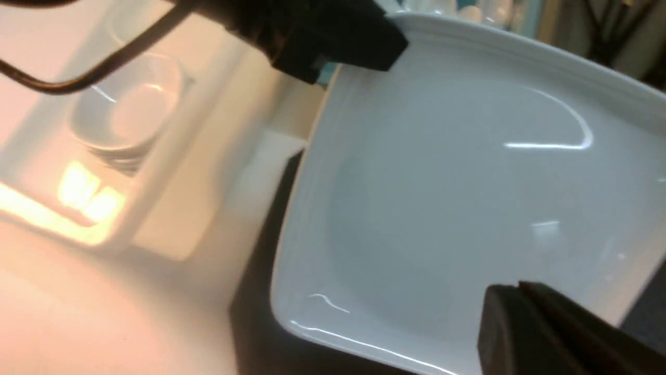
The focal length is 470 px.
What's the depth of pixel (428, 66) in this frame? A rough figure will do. 0.27 m.
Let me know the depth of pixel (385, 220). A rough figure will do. 0.31 m.
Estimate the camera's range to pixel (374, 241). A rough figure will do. 0.31 m.
